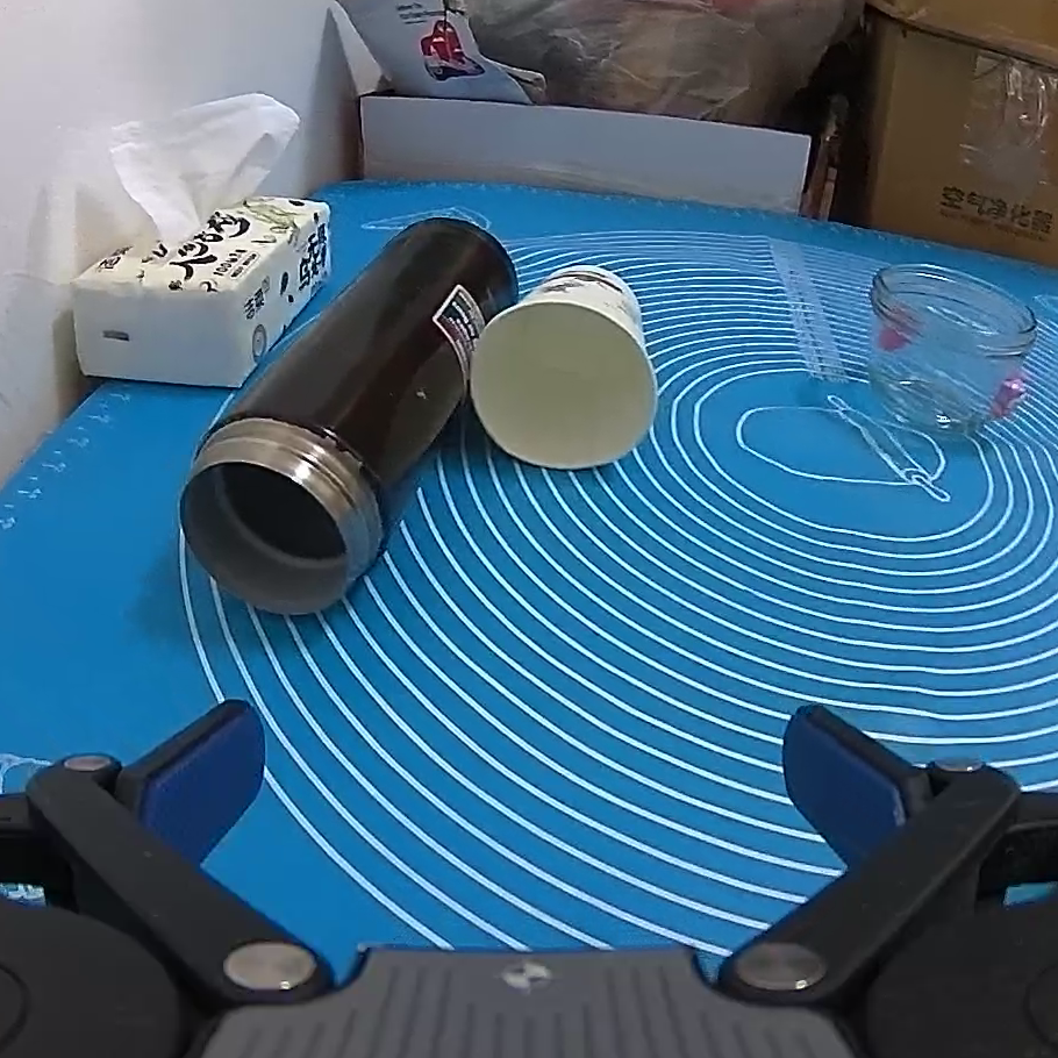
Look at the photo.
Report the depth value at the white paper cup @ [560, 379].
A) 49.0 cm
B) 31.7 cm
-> B
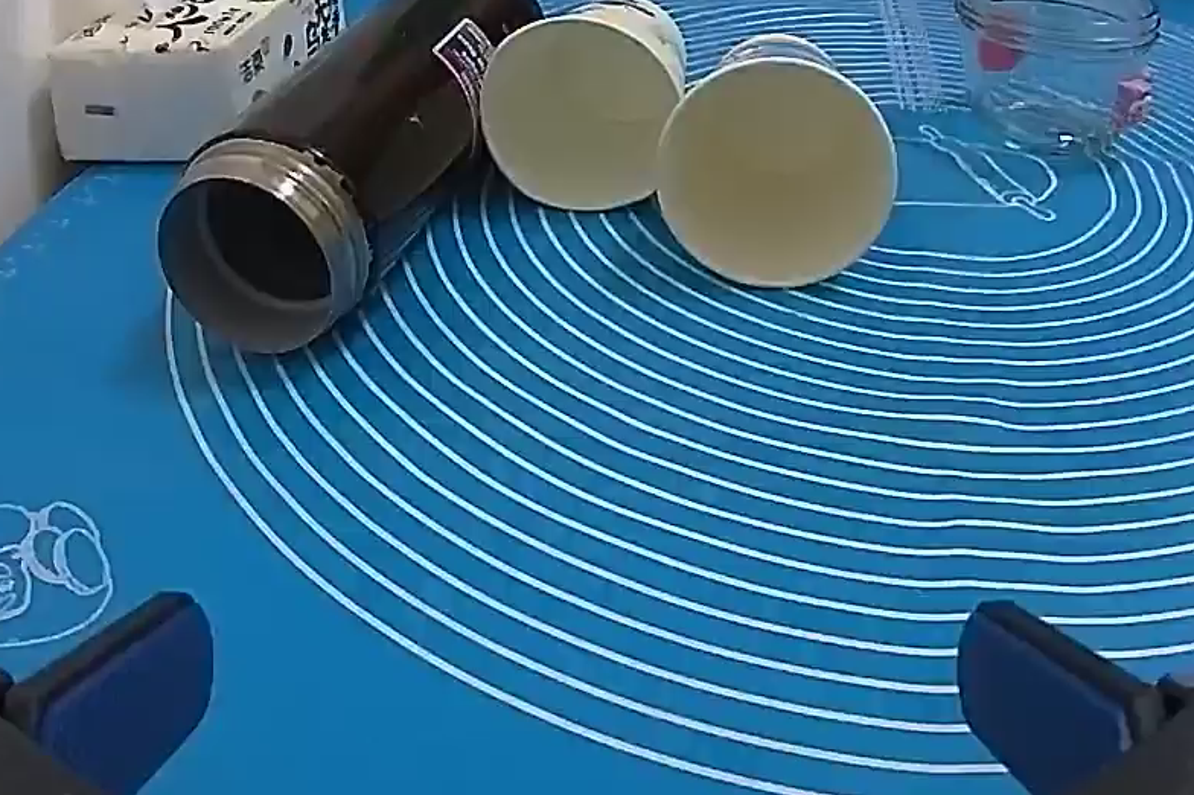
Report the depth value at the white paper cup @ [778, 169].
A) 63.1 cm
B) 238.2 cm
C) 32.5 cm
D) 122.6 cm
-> C
